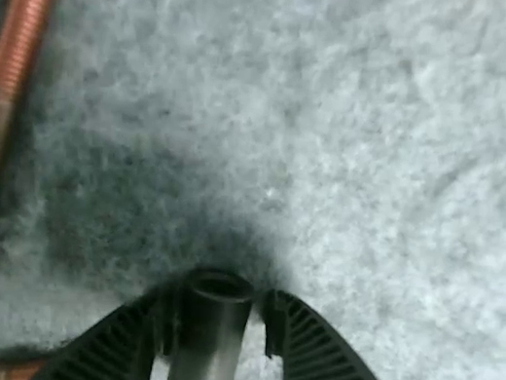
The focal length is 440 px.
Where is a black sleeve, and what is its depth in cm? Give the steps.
Pixel: (206, 357)
Opposite edges: (177, 334), (240, 350)
Size in the image = √((240 - 177)² + (350 - 334)²) = 65 px
Actual size ≈ 1.6 cm
Depth = focal length × actual size / size in the image = 440 × 1.6 / 65 = 10.8 cm
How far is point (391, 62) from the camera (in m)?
0.10
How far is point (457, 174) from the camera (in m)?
0.10
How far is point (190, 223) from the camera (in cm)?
11.0
